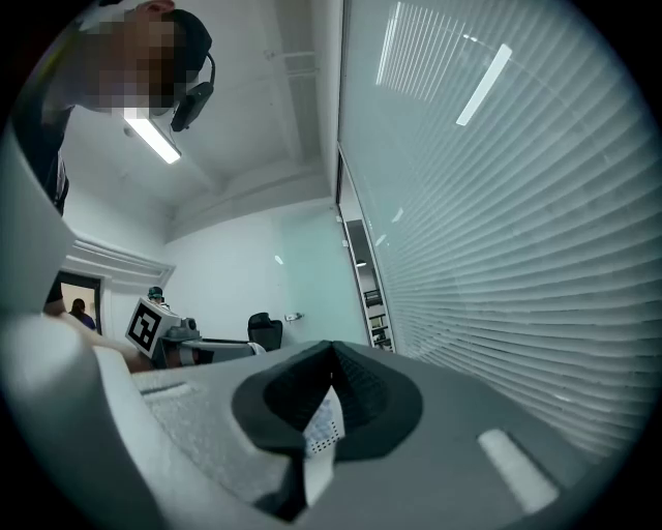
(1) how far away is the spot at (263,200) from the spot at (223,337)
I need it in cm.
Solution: About 223.6 cm.
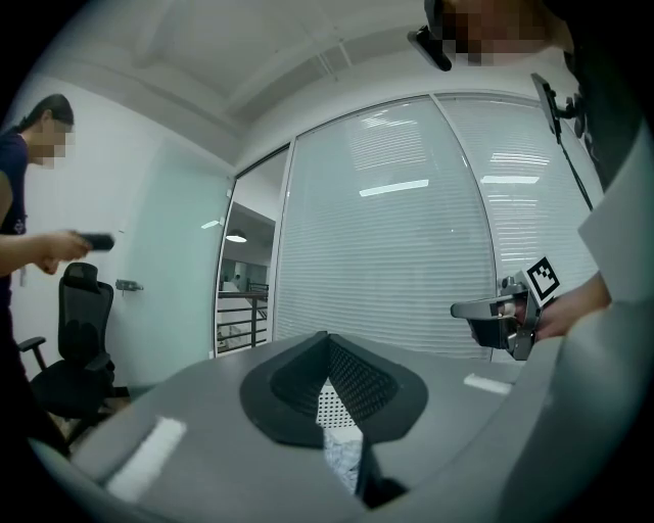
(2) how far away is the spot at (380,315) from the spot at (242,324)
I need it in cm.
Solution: About 213.7 cm.
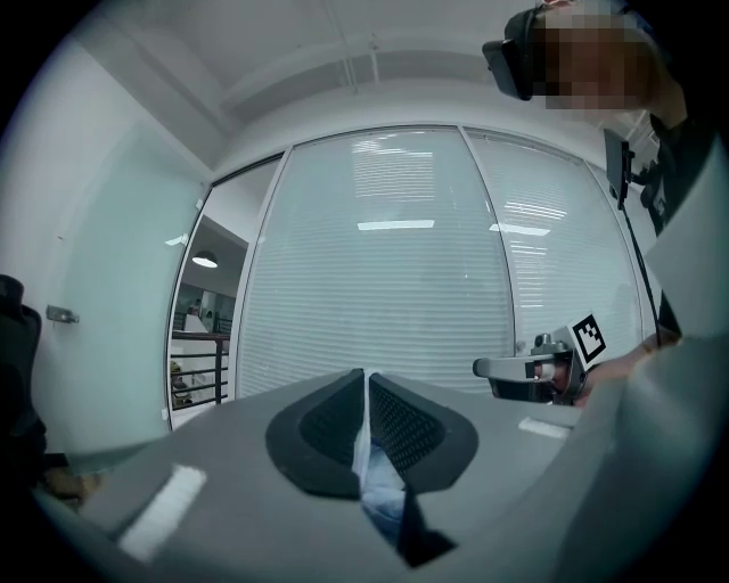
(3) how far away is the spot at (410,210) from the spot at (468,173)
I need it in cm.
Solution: About 39.9 cm.
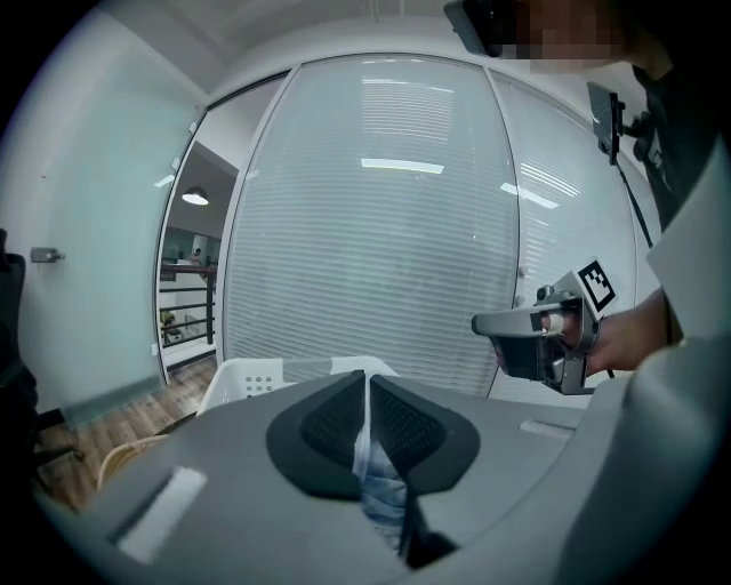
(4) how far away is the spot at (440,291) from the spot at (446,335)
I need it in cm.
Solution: About 14.8 cm.
